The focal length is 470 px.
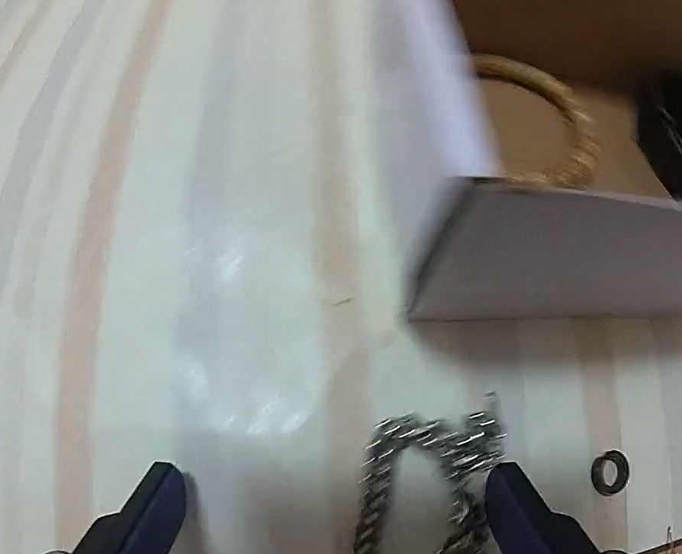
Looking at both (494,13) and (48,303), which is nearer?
(48,303)

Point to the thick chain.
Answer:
(425, 528)

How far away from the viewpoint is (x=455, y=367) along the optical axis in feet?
0.432

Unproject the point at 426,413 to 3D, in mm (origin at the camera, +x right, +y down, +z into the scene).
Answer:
(24, 38, 126)

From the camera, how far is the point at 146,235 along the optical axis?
0.478 feet

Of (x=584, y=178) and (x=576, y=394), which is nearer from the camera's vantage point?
(x=576, y=394)

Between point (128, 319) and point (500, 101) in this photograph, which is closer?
point (128, 319)

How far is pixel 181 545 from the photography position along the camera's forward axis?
107 mm

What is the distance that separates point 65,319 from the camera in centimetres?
13.3

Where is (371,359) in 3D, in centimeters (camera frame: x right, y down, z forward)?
(0.9, 2.3, 13.1)

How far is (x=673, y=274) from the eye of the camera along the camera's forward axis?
0.106 m

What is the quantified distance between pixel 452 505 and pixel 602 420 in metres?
0.056

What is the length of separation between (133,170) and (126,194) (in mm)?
11

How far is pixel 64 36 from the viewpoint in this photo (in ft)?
0.642

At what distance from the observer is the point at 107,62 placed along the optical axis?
184mm

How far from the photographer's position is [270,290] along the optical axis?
0.456 ft

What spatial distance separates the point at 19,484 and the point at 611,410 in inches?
7.47

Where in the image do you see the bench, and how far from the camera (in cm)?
(148,220), 14.8 cm
